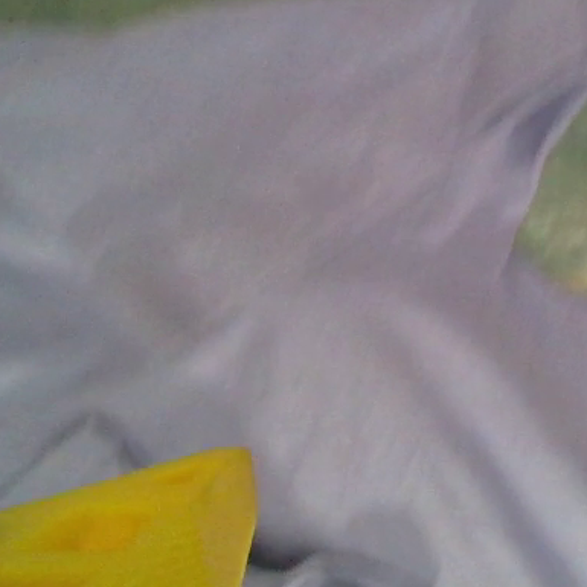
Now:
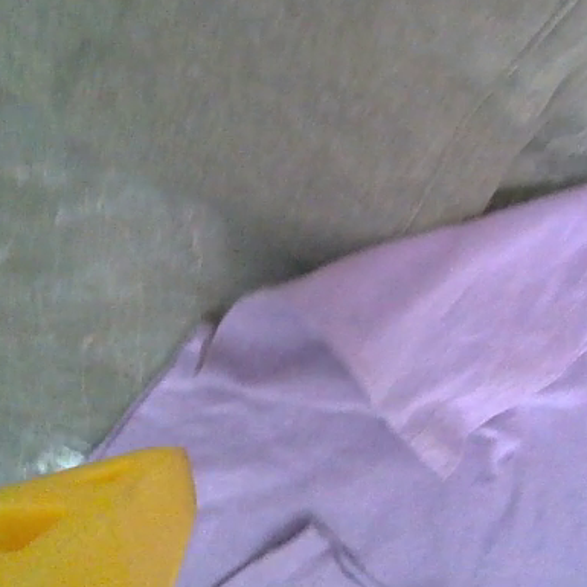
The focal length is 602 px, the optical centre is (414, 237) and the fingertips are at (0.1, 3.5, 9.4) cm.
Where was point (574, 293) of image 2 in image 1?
[347, 140]
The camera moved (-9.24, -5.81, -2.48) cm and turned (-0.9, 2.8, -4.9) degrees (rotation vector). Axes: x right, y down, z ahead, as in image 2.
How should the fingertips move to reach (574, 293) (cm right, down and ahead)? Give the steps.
Match in image 1: (347, 140)
Lens distortion: small
Without the rotation = (347, 140) rotated by (0.9, -2.8, 4.9) degrees = (326, 123)
Disparity in x = 326 − 574 = -248 px
Pixels from centre = 326 − 414 = -88 px
Depth = (focal length × move right − pixels from centre × move ahead) ÷ disparity = (602 × (-9.24) − (-88) × (-2.48)) ÷ (-248) = (-5562.48 − 218.24) ÷ (-248) = -5780.72 ÷ (-248) = 23.3 cm
Right of the camera = (x − centre x) × depth ÷ focal length = (574 − 414) × 23.3 ÷ 602 = 6.2 cm
Down from the camera = (y − centre y) × depth ÷ focal length = (293 − 237) × 23.3 ÷ 602 = 2.2 cm
From the fingertips = (right, down, depth) − fingertips = (6.2, 2.2, 23.3) − (0.1, 3.5, 9.4) = (6.1, -1.3, 13.9) cm
Between the fingers? no
